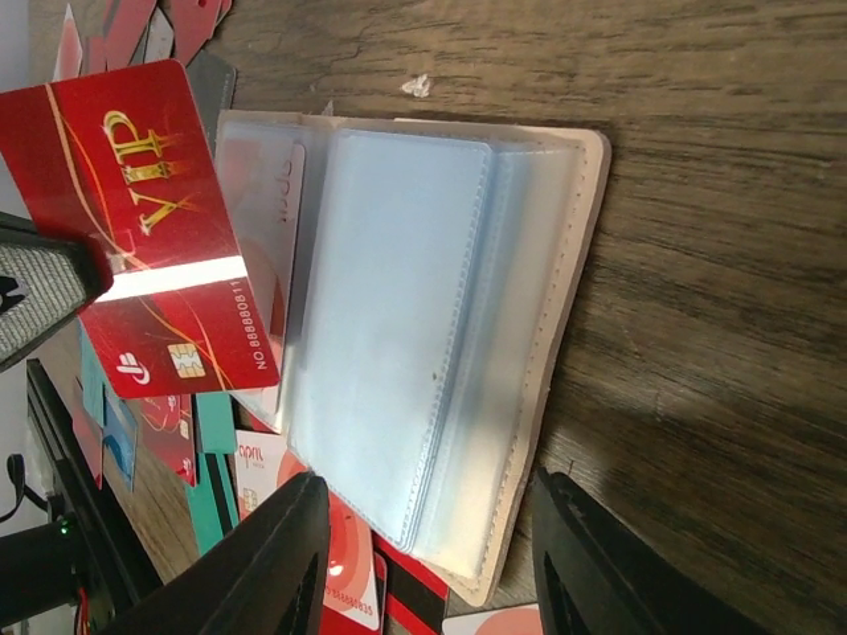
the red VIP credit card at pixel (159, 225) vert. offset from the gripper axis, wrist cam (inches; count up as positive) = 1.5
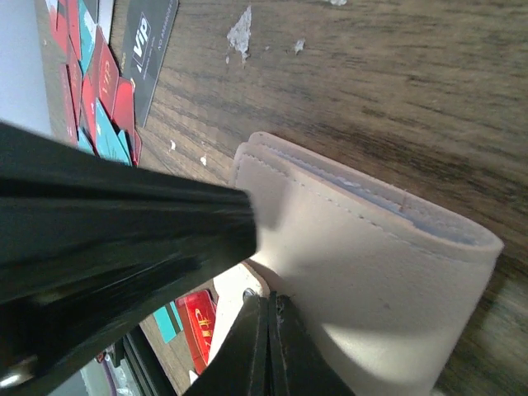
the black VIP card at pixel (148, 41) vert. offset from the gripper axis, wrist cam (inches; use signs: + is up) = 3.0
